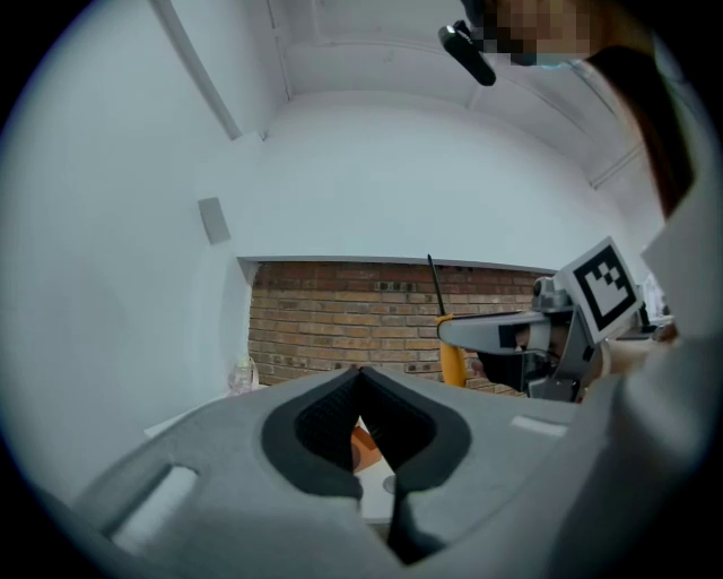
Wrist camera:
### distance from the surface at column 212, row 253 to the surface at column 227, row 365?
(A) 56.9 centimetres
(B) 184.5 centimetres
(C) 102.5 centimetres
A

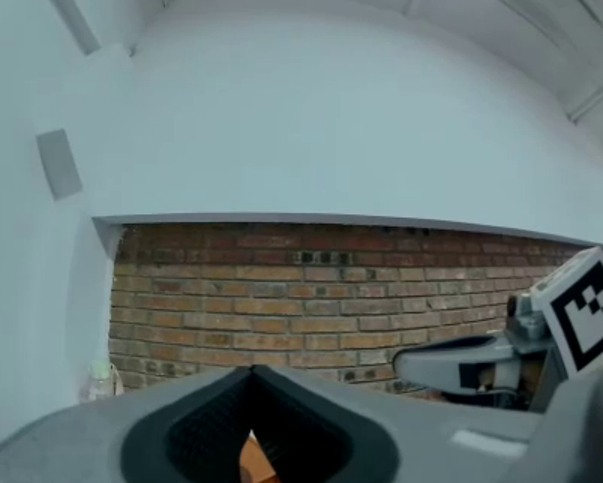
### distance from the surface at column 42, row 242 to the surface at column 251, row 233?
(A) 154.9 centimetres
(B) 74.7 centimetres
B

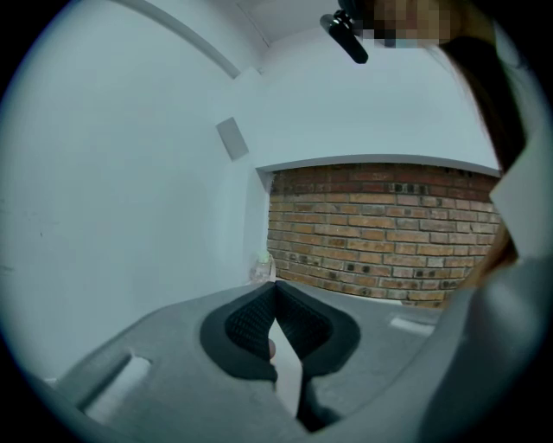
### distance from the surface at column 191, row 226 to the surface at column 304, row 249?
(A) 60.9 centimetres
(B) 91.8 centimetres
(C) 40.5 centimetres
A

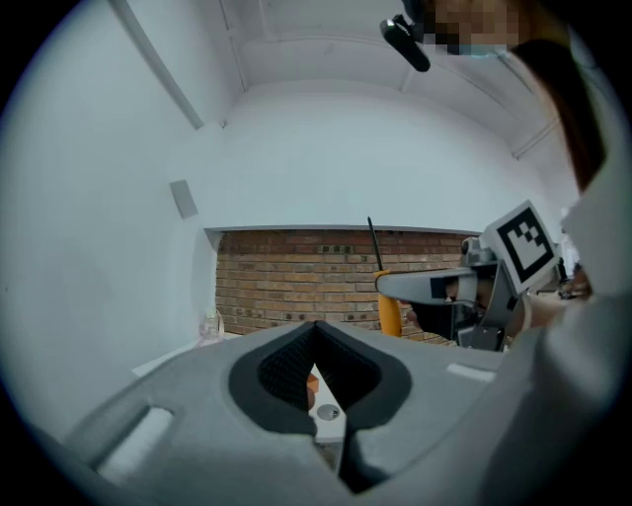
### distance from the surface at column 350, row 208 to the surface at column 319, row 158?
(A) 12.4 centimetres
(B) 38.6 centimetres
(C) 68.2 centimetres
(D) 21.9 centimetres
B

